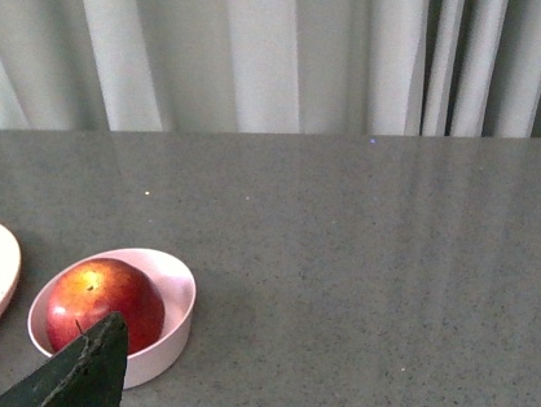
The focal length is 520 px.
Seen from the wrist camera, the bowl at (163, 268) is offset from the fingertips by twelve centimetres left.
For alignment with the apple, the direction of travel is left.
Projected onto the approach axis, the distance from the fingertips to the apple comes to twenty-one centimetres.
